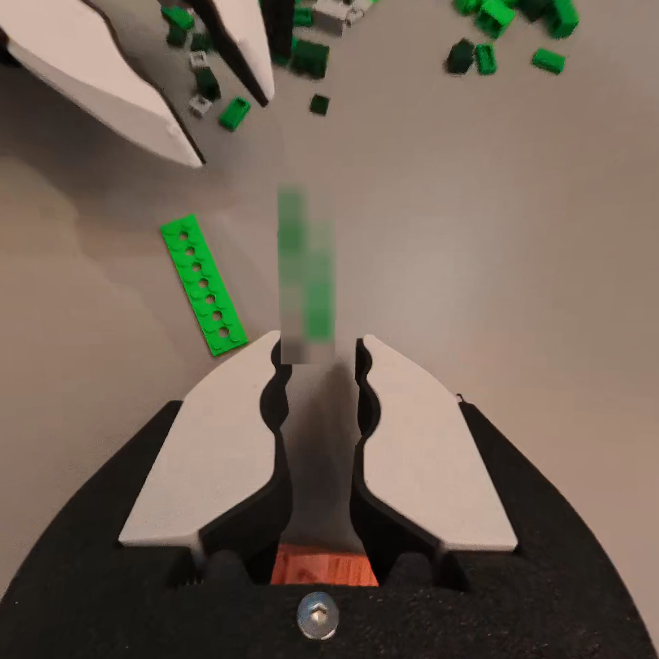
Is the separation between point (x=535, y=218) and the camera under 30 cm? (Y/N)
Y
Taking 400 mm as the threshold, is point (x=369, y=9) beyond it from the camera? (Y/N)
N
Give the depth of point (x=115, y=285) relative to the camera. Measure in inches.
6.3 in, roughly.
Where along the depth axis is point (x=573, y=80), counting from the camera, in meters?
Depth: 0.212 m.
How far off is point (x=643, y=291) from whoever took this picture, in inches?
I'd say 7.2 in.
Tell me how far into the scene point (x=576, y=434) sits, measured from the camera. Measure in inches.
Close to 6.3 in.
